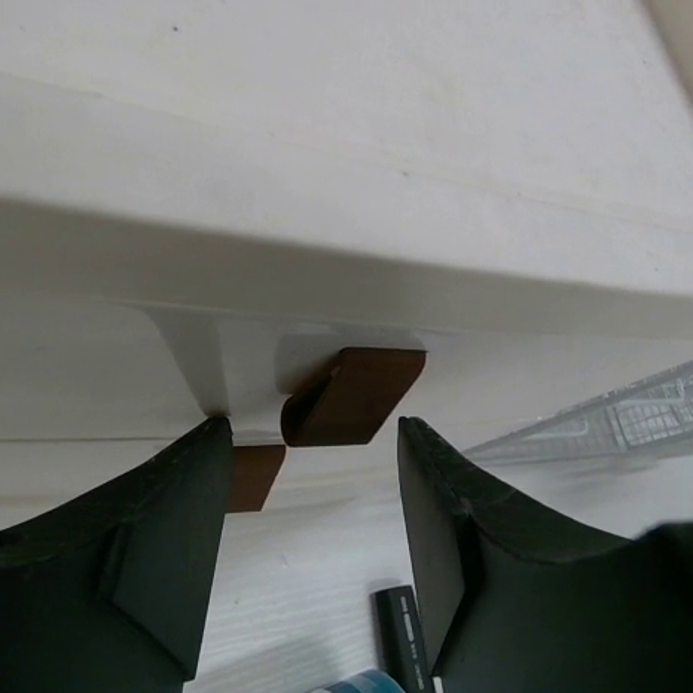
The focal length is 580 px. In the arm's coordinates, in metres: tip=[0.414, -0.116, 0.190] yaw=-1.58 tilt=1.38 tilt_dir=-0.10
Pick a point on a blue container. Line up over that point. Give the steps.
Blue container: pixel (369, 692)
Spot straight below the gripper: (309, 428)
Error right in the image ≈ 0.094 m
Error up in the image ≈ -0.067 m
Image right, in the arm's axes = (cos(yaw), sin(yaw)) = (cos(-1.58), sin(-1.58)) = (-0.009, -1.000)
Image up, in the arm's axes = (-sin(yaw), cos(yaw)) = (1.000, -0.009)
Move = error right × image right + error up × image up = 0.094 × (-0.009, -1.000) + (-0.067) × (1.000, -0.009) = (-0.068, -0.093) m
Target = tip + move = (0.414, -0.116) + (-0.068, -0.093) = (0.346, -0.209) m
Distance to move = √((-0.068)² + (-0.093)²) = 0.115 m
Lined up before moving (within 0.02 m)? 0.115 ≥ 0.02, so no
